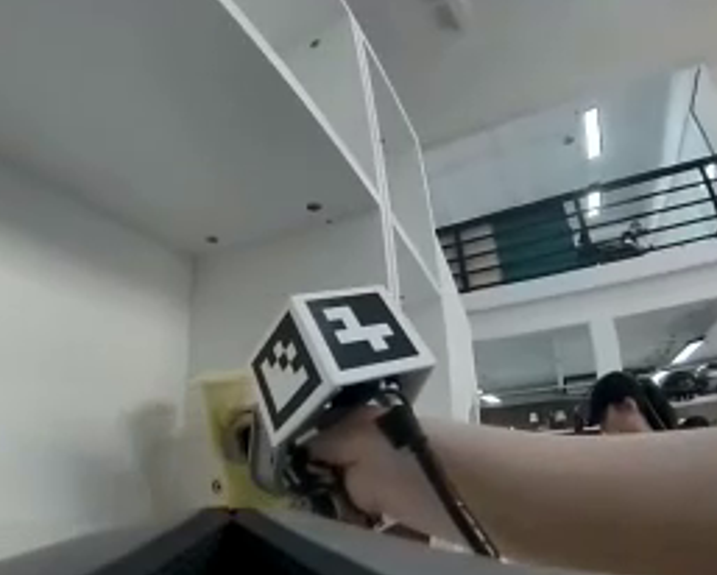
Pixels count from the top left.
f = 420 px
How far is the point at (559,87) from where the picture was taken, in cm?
Around 447.8 cm.

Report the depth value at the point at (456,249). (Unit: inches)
Approximately 180.1 in.

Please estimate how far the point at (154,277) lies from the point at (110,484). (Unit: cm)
About 22.6 cm apart.

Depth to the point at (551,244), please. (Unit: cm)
About 420.1 cm.

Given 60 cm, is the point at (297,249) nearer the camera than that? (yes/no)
Yes

